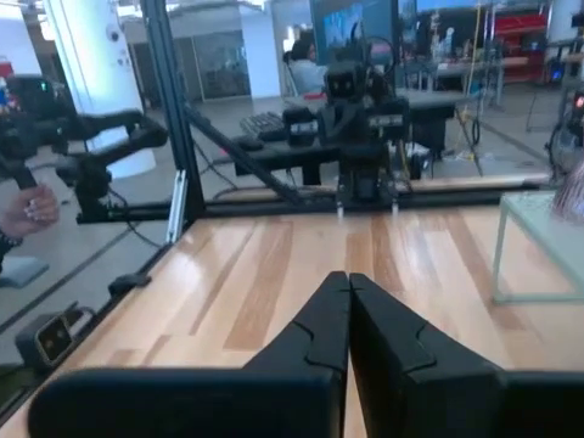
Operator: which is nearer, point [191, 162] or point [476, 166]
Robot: Point [191, 162]
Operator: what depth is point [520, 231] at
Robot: 61.9 cm
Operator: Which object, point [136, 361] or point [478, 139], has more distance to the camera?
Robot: Point [478, 139]
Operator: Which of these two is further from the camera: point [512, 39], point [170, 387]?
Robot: Point [512, 39]
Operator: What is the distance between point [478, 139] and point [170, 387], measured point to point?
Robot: 447.1 cm
